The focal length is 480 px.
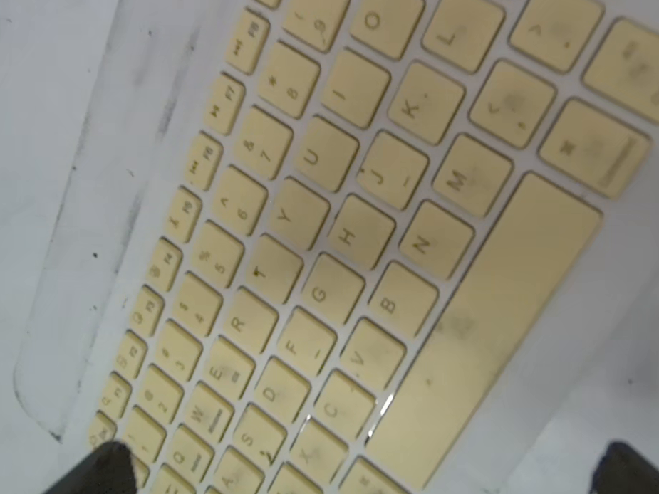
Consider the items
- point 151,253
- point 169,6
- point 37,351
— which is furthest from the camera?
point 37,351

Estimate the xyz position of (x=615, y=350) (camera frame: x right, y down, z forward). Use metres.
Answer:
(0.067, 0.022, 0.110)

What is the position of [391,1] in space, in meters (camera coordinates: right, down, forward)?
(0.015, -0.055, 0.110)

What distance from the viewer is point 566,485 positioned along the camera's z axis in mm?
122

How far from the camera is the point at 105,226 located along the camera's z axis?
16.0 cm

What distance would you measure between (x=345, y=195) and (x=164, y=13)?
7.0cm

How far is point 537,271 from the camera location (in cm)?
11.2

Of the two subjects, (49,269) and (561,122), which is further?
(49,269)

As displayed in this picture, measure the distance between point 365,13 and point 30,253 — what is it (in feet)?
0.458

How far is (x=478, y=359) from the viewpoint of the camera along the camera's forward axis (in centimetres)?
12.3

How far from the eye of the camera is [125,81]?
14.4 centimetres

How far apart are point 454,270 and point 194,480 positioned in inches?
4.46

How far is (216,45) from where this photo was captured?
0.427 ft

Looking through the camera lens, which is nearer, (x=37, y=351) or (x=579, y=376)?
(x=579, y=376)

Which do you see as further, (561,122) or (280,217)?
(280,217)

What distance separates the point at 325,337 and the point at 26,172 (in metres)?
0.116

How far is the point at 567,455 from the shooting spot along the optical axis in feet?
0.394

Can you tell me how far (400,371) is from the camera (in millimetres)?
133

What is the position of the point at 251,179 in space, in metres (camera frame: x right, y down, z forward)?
(-0.022, -0.019, 0.137)

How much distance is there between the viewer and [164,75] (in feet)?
0.454

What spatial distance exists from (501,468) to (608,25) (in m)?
0.104

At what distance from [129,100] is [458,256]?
106 mm

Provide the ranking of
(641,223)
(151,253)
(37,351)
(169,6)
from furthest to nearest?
1. (37,351)
2. (151,253)
3. (169,6)
4. (641,223)
